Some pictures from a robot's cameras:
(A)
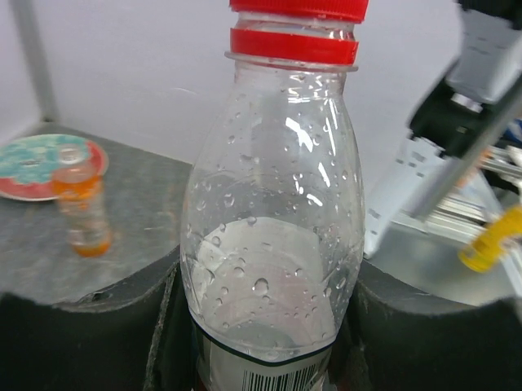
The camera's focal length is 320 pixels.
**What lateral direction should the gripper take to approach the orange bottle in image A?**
left

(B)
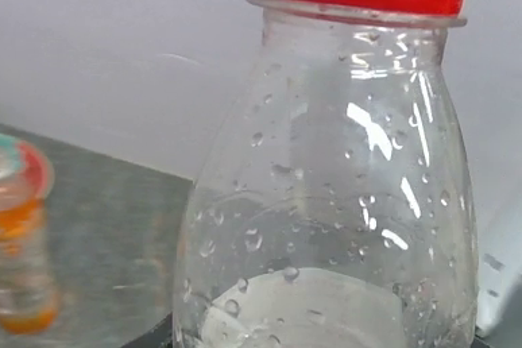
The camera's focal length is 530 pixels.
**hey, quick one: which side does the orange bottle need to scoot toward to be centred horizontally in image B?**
right

